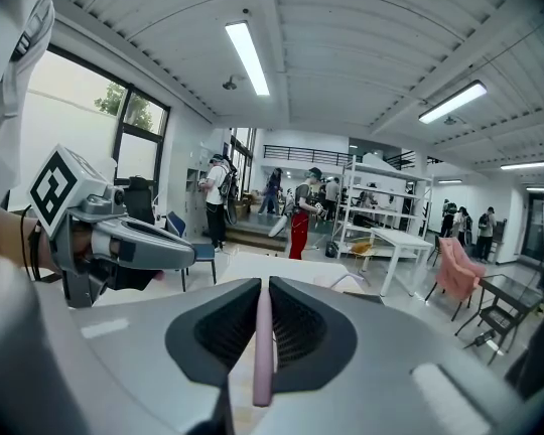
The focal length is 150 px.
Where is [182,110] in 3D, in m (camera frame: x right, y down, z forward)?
(-1.714, -2.042, 2.247)

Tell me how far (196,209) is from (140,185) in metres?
1.338

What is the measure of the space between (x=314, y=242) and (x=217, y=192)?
230.2 cm

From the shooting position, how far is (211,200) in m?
2.439

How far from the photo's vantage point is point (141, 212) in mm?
1573

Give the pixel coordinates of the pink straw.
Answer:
(260, 355)

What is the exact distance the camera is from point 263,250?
2.823 m

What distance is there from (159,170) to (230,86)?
1.980 metres

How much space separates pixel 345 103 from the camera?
2.124 meters

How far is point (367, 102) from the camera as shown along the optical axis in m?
1.920

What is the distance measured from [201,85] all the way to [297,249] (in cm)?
320.5

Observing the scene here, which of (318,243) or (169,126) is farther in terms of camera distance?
(318,243)

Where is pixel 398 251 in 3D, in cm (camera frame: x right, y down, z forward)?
(155.4, 43.9, 156.7)

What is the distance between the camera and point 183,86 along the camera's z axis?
1.900 meters

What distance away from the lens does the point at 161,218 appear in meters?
2.446

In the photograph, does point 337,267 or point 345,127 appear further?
point 345,127

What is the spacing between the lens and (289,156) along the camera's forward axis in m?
4.465

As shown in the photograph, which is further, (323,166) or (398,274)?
(323,166)
